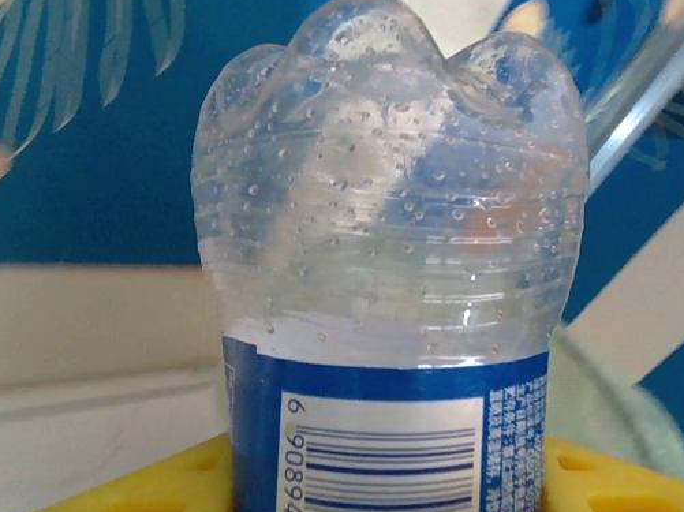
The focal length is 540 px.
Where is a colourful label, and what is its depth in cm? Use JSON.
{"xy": [384, 478], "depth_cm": 6.1}
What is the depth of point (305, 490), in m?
0.061
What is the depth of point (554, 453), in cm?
8.2
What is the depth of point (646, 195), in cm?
65.7
